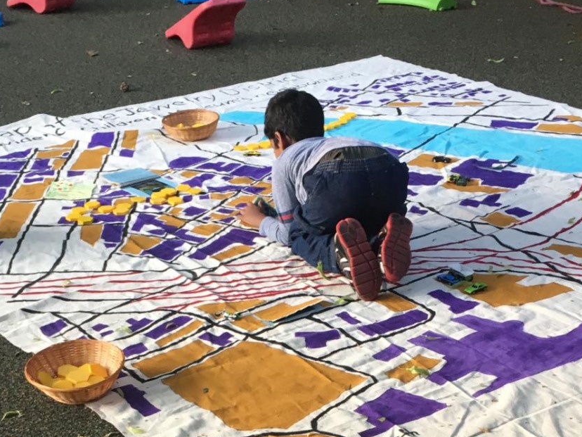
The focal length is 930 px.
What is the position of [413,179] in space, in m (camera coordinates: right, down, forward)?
(0.45, -0.14, 3.45)

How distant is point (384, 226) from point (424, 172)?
86cm

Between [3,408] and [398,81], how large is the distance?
301cm

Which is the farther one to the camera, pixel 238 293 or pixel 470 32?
pixel 470 32

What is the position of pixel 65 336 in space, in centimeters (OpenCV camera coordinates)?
(-59, 31, 246)

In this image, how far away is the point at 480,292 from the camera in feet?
8.59

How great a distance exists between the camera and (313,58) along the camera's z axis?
5187 millimetres

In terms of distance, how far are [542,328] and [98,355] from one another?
1.13 meters

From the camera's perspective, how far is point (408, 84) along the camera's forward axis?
4.65m

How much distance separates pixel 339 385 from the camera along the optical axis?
2208 mm

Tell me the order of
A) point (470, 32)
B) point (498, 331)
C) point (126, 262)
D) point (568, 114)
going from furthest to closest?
1. point (470, 32)
2. point (568, 114)
3. point (126, 262)
4. point (498, 331)

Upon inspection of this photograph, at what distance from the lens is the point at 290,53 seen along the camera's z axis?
17.3ft

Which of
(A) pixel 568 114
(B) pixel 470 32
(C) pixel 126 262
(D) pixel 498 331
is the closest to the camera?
(D) pixel 498 331

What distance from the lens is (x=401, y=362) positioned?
90.4 inches

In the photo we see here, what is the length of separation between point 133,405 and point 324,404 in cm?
44

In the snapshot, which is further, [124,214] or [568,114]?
[568,114]

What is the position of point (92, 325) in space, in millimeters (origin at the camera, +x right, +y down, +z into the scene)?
(-536, 288, 2515)

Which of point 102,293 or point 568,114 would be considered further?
point 568,114

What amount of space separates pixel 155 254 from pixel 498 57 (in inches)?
113

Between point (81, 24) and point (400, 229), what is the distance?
401 cm

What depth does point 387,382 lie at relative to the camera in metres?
2.22

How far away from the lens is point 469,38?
5503 millimetres

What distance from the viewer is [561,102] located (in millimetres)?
4318
